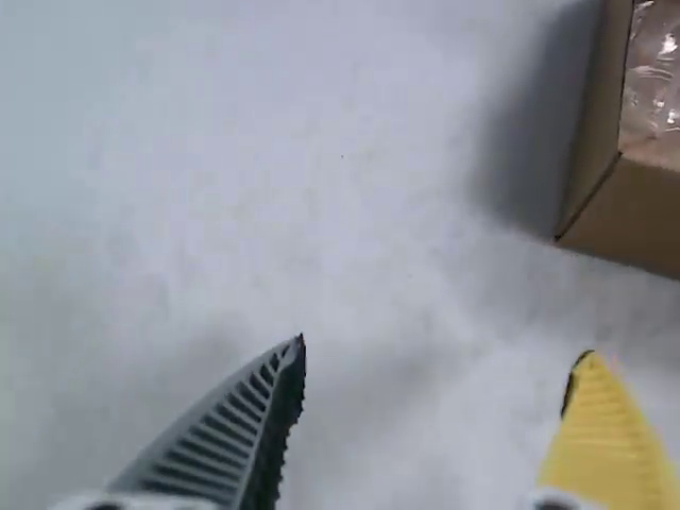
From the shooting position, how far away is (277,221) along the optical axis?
0.194 meters

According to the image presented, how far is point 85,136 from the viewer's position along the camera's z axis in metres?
0.216

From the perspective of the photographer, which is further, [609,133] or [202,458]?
[609,133]

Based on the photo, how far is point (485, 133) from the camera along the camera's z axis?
20.9 cm

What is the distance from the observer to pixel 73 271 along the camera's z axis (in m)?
0.187

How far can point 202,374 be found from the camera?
0.552ft

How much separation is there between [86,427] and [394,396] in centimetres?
10.4

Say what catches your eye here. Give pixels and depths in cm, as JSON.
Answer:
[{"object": "white table", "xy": [213, 159], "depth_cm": 20.8}]

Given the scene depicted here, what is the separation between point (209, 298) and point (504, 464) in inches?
4.59

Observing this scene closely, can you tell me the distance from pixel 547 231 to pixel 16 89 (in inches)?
9.85

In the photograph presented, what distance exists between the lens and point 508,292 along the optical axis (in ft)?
0.583

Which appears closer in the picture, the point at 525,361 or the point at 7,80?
the point at 525,361

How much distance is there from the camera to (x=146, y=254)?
189 mm

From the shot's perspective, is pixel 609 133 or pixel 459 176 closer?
pixel 609 133

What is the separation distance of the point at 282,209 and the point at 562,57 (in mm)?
151

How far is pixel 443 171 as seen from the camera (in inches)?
7.92

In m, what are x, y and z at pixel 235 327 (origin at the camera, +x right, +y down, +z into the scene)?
(-0.038, 0.026, 0.175)

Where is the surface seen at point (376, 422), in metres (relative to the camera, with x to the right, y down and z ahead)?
(0.012, 0.055, 0.160)
